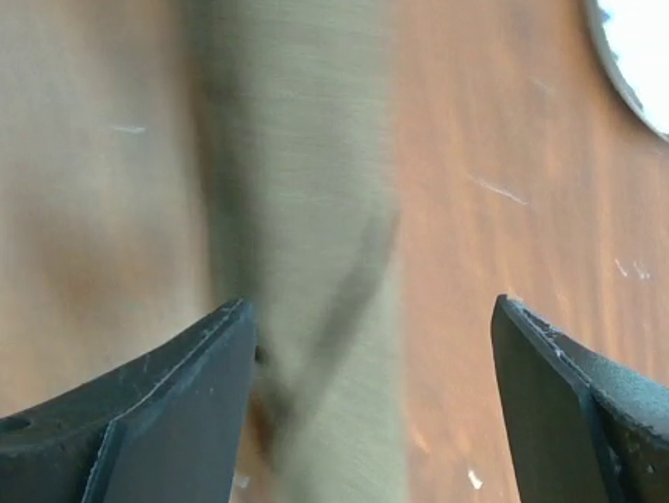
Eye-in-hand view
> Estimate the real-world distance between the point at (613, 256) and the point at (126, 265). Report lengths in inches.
11.6 inches
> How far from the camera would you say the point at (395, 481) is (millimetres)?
249 millimetres
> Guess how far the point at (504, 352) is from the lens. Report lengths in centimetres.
13.5 centimetres
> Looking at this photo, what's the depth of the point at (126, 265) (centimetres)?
23.3 centimetres
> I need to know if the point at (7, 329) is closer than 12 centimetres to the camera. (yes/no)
no
